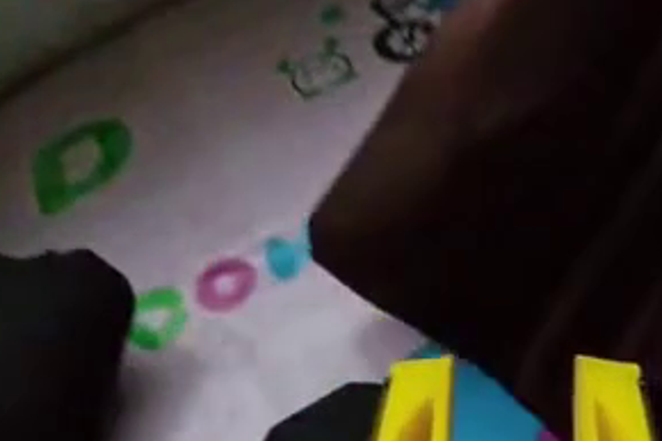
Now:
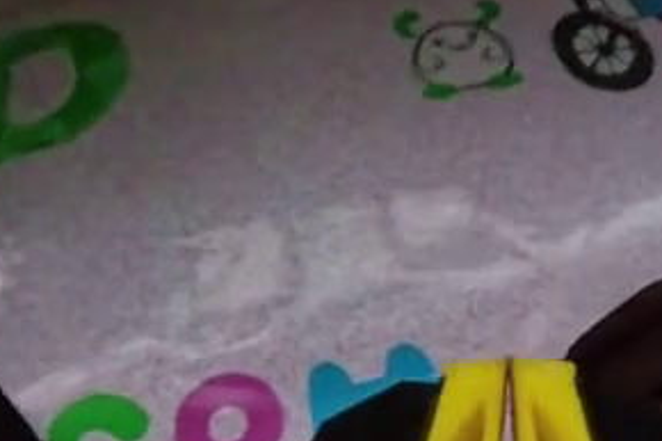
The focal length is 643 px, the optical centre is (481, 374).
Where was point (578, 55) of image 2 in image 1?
[392, 49]
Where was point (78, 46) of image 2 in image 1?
[98, 134]
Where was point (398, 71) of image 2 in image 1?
[286, 92]
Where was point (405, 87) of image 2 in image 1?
[292, 100]
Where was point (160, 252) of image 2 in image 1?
[173, 217]
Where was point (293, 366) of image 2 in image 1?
[257, 247]
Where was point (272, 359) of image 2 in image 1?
[245, 247]
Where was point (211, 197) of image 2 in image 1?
[195, 184]
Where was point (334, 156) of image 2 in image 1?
[258, 144]
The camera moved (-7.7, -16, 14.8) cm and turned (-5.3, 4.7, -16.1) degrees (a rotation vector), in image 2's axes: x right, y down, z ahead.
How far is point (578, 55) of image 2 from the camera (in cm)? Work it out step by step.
Match in image 1: (392, 49)
Lens distortion: too large to triangulate
Estimated depth ≈ 30.3 cm
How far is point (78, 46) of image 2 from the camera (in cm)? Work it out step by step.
Match in image 1: (98, 134)
Lens distortion: too large to triangulate
Estimated depth ≈ 26.1 cm
